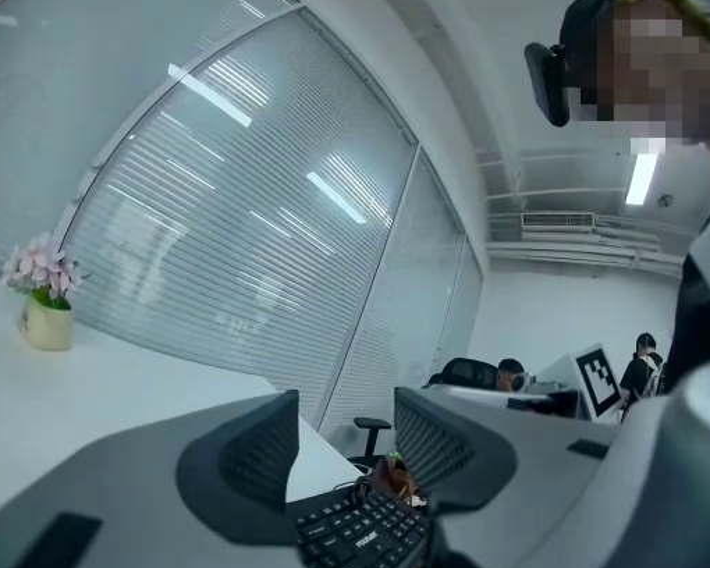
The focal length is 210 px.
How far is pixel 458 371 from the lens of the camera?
43.61 inches

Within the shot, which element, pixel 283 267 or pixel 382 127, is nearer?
pixel 283 267

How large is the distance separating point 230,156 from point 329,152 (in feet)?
1.37

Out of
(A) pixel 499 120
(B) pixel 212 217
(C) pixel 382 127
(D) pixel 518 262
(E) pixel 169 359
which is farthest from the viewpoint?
(D) pixel 518 262

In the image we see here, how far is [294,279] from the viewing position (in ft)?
2.43

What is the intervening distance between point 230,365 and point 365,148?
43.66 inches

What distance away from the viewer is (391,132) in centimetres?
110.1

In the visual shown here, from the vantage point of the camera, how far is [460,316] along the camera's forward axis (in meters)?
2.09

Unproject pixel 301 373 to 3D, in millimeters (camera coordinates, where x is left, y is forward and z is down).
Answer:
(212, 783, 360)

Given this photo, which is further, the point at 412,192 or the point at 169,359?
the point at 412,192

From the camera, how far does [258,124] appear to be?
1.894 feet

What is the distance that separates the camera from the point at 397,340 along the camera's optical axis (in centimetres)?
123.2

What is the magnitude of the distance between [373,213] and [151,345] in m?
1.02

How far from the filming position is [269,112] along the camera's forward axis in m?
0.59

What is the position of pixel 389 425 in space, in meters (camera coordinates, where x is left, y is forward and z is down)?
(-0.192, 1.008, 0.767)

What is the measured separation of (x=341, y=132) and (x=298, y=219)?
19.21 inches

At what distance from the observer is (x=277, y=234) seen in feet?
2.23

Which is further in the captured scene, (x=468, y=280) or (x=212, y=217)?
(x=468, y=280)

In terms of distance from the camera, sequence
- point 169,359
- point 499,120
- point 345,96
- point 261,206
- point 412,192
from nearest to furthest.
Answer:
1. point 169,359
2. point 261,206
3. point 345,96
4. point 412,192
5. point 499,120

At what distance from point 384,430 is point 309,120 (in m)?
1.79

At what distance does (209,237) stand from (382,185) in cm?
86.1

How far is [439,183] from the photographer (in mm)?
1508

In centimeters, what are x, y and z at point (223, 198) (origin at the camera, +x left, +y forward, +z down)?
(39.2, 54.0, -26.0)
